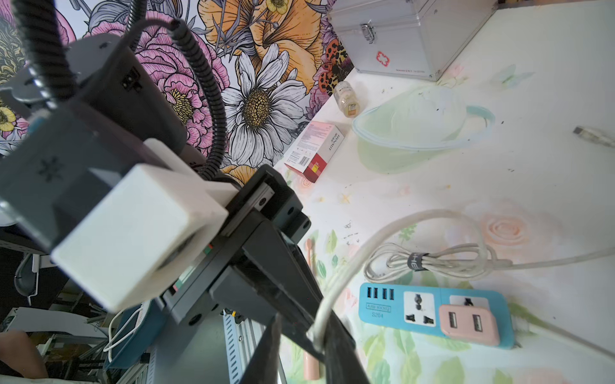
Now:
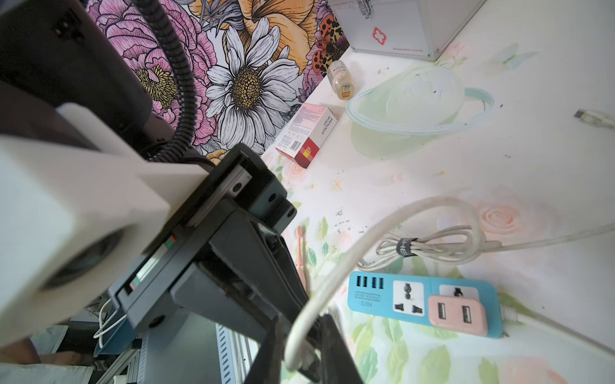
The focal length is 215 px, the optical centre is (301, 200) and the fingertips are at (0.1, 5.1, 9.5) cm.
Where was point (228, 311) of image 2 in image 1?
[258, 307]
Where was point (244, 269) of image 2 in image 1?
[272, 271]
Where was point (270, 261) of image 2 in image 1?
[294, 264]
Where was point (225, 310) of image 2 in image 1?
[256, 306]
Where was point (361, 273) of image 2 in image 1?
[371, 284]
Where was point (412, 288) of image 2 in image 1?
[422, 299]
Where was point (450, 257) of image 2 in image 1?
[461, 273]
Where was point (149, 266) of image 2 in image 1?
[189, 270]
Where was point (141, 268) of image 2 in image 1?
[182, 272]
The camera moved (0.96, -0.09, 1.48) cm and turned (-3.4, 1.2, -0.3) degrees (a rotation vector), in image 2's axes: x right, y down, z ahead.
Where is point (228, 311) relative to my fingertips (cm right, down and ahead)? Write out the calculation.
In image 1: (258, 307)
Lens distortion: small
Without the rotation = (258, 307) rotated by (3.4, -1.2, 0.3) degrees = (254, 292)
Disparity in x = 254 - 228 = 26 px
Pixels from centre = 254 - 301 = -47 px
Depth = (focal length * move right - pixels from centre * move ahead) / disparity = (215 * 0.96 - (-47) * 1.48) / 26 = (206.4 - (-69.56)) / 26 = 275.96 / 26 = 10.6 cm
Right of the camera: about -3.6 cm
Down from the camera: about 5.1 cm
From the fingertips = (right, down, depth) - fingertips = (-3.6, 5.1, 10.6) - (0.1, 5.1, 9.5) = (-3.7, 0.0, 1.1) cm
Between the fingers? maybe
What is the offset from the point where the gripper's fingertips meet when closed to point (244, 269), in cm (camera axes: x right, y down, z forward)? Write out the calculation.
In image 1: (272, 271)
Lens distortion: small
Without the rotation = (272, 271) rotated by (3.4, -1.2, 0.3) degrees = (268, 257)
Disparity in x = 268 - 244 = 24 px
Pixels from centre = 268 - 301 = -33 px
Depth = (focal length * move right - pixels from centre * move ahead) / disparity = (215 * 0.96 - (-33) * 1.48) / 24 = (206.4 - (-48.84)) / 24 = 255.24 / 24 = 10.6 cm
Right of the camera: about -2.8 cm
Down from the camera: about 3.2 cm
From the fingertips = (right, down, depth) - fingertips = (-2.8, 3.2, 10.6) - (0.1, 5.1, 9.5) = (-2.9, -1.9, 1.1) cm
Between the fingers? no
